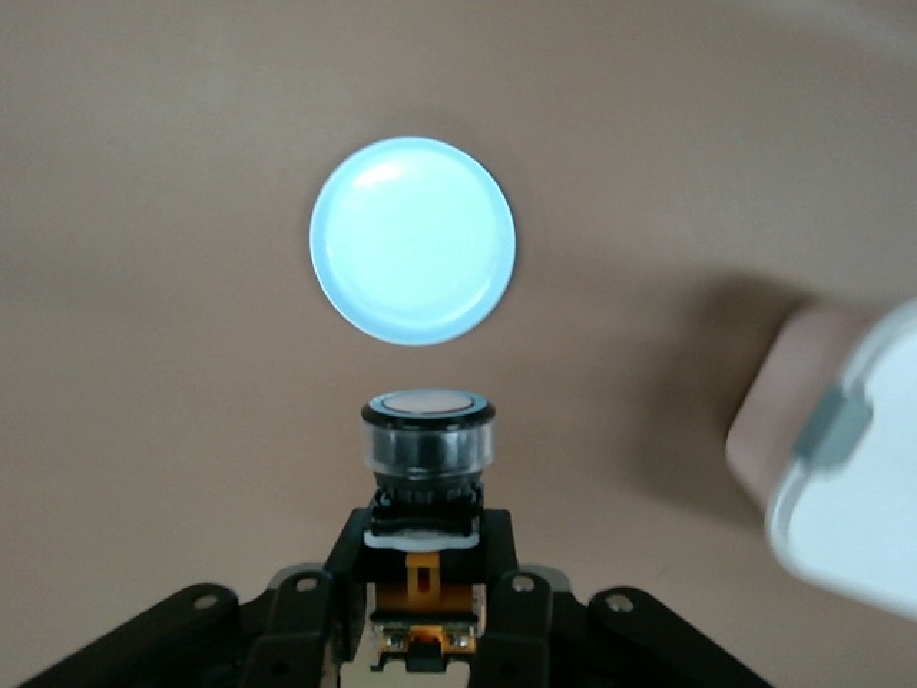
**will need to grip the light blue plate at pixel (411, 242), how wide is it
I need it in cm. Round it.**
around 19 centimetres

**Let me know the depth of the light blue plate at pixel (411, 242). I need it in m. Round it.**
around 0.52 metres

